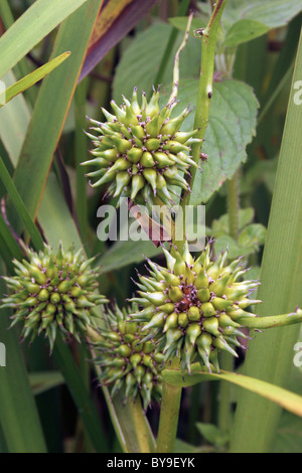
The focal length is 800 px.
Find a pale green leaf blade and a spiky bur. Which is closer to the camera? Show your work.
Pale green leaf blade: at (244, 31), depth ≈ 19.3 cm
Spiky bur: at (194, 306), depth ≈ 14.1 cm
Comparison: 14.1 < 19.3
Closer to the camera: spiky bur
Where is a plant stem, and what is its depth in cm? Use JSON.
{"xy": [224, 356], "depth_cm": 19.6}
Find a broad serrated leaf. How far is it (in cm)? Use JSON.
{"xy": [220, 132], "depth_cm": 18.9}
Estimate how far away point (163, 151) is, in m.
0.144
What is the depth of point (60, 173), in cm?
19.6
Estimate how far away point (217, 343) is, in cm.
14.0
